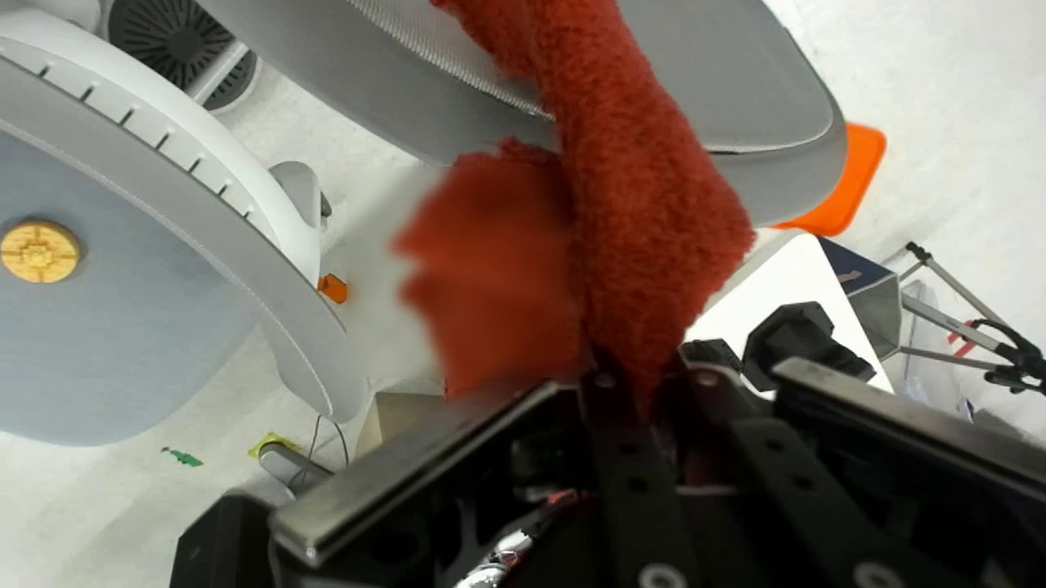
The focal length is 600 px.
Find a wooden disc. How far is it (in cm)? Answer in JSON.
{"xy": [38, 251], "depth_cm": 69.3}
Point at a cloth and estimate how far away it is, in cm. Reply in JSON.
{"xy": [629, 188], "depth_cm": 14.6}
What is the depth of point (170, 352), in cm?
80.3
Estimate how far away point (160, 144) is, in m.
0.62
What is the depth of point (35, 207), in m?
0.69
